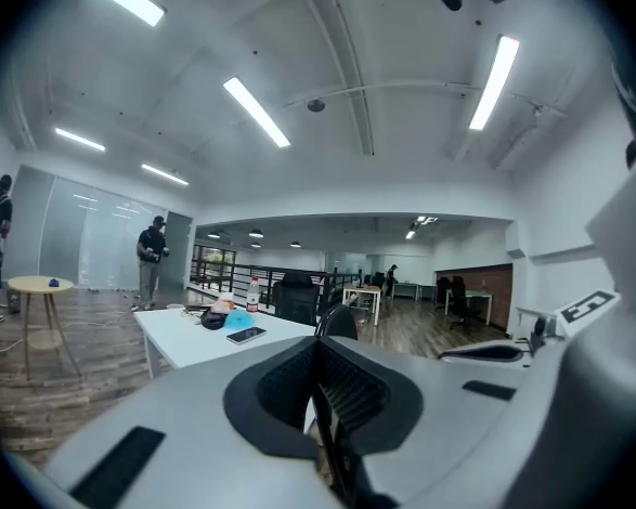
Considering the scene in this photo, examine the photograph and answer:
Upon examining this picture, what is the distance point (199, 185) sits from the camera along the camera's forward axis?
4534 mm

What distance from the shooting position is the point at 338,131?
261.5 cm

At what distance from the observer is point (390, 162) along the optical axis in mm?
2812

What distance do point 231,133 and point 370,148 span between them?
9.542 ft

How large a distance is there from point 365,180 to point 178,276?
5719mm

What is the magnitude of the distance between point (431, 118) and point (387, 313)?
176.88 inches

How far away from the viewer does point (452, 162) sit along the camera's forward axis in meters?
2.345

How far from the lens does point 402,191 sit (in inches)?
105.58

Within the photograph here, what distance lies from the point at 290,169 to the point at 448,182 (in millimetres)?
3331

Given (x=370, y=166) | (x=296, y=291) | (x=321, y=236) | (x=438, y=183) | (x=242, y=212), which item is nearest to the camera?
(x=296, y=291)

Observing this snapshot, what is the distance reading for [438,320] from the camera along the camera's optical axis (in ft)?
11.292

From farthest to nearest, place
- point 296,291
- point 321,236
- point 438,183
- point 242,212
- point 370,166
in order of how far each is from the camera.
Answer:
1. point 321,236
2. point 242,212
3. point 370,166
4. point 438,183
5. point 296,291

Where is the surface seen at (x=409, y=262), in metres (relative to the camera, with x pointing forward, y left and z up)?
(5.424, -3.251, -0.290)

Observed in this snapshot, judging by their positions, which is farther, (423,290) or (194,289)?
(423,290)

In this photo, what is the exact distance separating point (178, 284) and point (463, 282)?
7639mm

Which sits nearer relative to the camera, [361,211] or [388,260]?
[361,211]

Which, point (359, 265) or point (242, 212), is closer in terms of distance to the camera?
point (242, 212)

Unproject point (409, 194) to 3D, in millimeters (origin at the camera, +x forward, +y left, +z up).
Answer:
(2632, -1634, 1082)

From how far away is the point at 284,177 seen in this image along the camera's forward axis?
3678mm

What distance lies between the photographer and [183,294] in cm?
364.2

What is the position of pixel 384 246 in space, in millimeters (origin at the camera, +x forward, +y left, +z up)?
(5519, -2319, 286)

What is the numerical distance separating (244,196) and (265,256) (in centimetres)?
215.9

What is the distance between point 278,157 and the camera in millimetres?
3507
